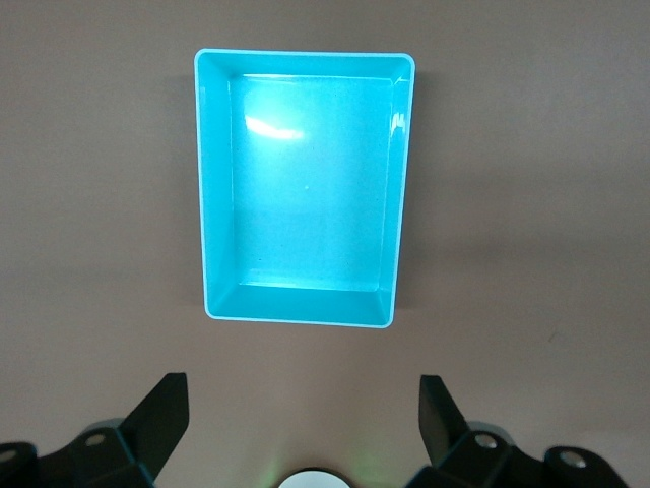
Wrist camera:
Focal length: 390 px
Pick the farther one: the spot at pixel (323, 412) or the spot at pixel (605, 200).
the spot at pixel (323, 412)

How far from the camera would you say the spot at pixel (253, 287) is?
59.8 centimetres

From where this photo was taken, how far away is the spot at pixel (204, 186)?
47.8 centimetres

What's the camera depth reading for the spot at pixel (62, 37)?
52.1 centimetres

